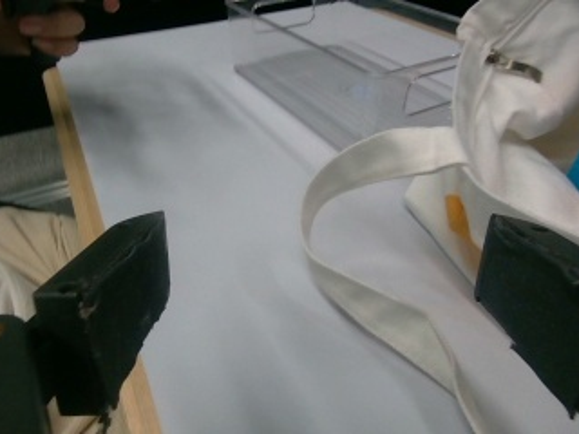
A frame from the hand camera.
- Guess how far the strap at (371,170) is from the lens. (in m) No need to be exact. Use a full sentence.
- The strap at (371,170) is at a depth of 0.19 m.
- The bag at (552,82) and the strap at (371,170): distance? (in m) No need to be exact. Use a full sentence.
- The direct distance between the bag at (552,82) and the strap at (371,170) works out to 0.15 m.
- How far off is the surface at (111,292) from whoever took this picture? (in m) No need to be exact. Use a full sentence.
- The camera is separated from the surface at (111,292) by 0.07 m.
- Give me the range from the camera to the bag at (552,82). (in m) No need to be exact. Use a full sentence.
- The estimated depth of the bag at (552,82) from the camera is 0.25 m.
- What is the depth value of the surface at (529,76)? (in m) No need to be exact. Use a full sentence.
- The surface at (529,76) has a depth from the camera of 0.25 m.
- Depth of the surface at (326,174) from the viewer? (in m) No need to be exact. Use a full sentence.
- Looking through the camera, the surface at (326,174) is about 0.20 m away.
